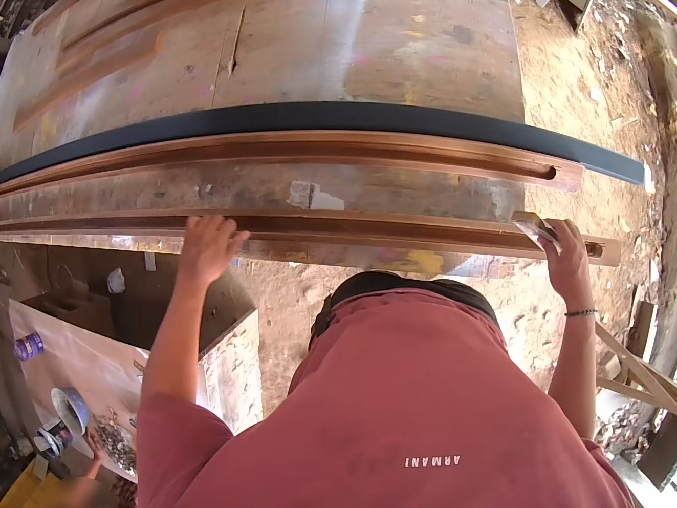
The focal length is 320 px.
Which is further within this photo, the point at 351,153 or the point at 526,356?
the point at 526,356

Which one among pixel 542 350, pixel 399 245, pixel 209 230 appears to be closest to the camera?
pixel 209 230

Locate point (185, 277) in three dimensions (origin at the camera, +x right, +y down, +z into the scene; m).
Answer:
(-0.268, 0.038, 0.506)

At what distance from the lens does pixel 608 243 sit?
0.513m

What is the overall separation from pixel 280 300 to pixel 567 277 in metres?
1.304

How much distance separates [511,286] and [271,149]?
1.231 m

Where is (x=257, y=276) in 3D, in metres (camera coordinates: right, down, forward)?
(-0.399, 0.107, 1.519)

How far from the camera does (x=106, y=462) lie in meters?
0.895

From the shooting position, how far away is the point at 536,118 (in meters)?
1.189

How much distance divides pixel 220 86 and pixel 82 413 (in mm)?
1335

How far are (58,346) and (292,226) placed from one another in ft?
3.978

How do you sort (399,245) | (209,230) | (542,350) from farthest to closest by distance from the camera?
(542,350) > (399,245) > (209,230)

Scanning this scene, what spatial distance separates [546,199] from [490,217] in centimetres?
96.5

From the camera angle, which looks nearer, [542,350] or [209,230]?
[209,230]

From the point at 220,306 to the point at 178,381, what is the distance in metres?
1.201

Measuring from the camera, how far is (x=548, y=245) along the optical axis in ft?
1.492

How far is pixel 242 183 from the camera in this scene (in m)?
0.635

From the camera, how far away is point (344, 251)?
623 mm

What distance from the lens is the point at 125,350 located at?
897 mm

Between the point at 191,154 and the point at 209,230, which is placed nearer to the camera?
the point at 209,230

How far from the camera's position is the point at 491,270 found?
0.590 metres

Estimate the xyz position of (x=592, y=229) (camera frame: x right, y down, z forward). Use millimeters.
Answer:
(1246, -140, 1173)

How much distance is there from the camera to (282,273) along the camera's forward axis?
4.946ft
